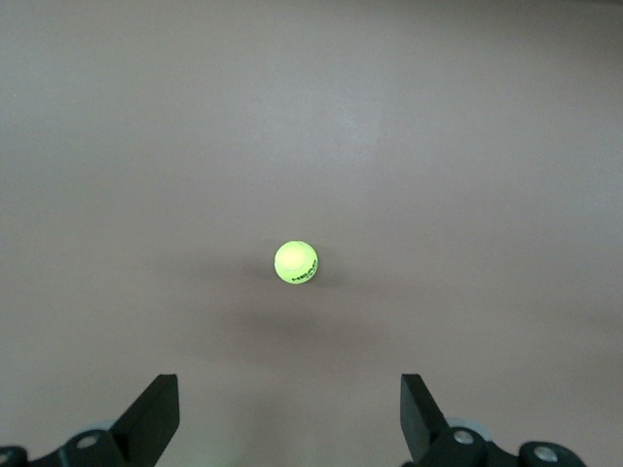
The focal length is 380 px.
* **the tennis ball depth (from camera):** 56.2 cm
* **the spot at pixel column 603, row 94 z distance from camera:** 56.2 cm
